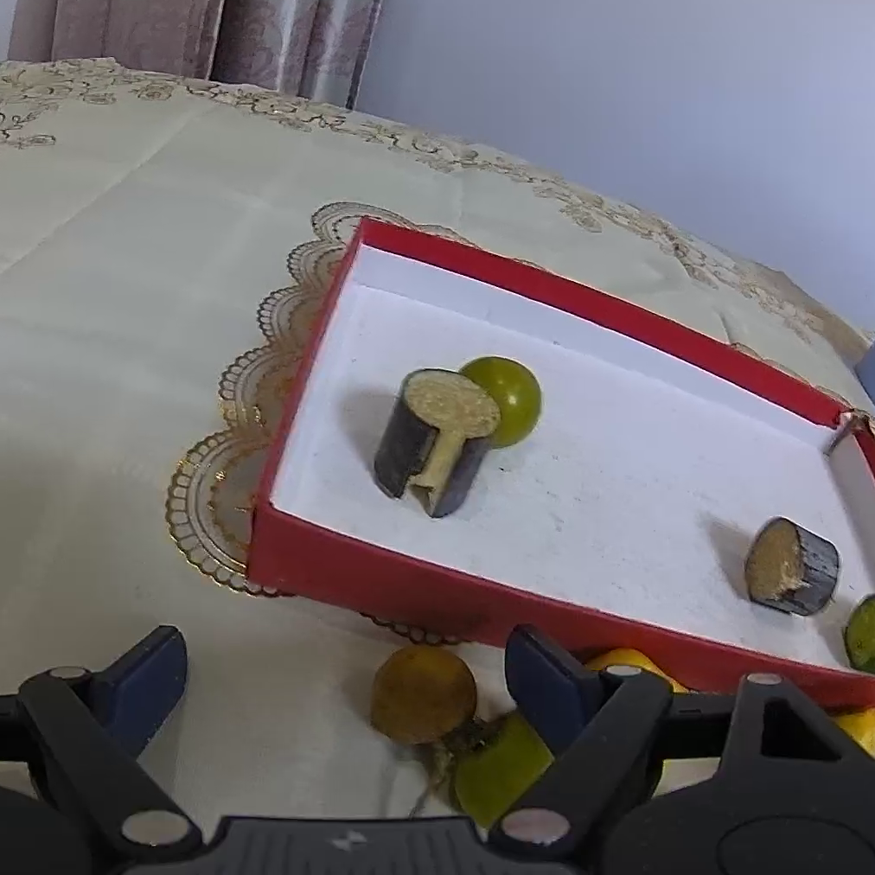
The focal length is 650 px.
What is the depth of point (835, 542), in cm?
26.6
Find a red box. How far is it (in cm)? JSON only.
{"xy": [297, 557], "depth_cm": 16.7}
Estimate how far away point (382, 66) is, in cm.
107.6
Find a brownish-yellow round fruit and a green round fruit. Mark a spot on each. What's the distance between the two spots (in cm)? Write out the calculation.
Brownish-yellow round fruit: at (422, 690), depth ≈ 15.0 cm
Green round fruit: at (504, 377), depth ≈ 22.2 cm
Offset in the image plane ≈ 9.5 cm
Depth offset = 22.2 - 15.0 = 7.2 cm
Distance = √(offset in the image plane² + depth offset²) = √(9.5² + 7.2²) = 11.9 cm
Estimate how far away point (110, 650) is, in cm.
15.8
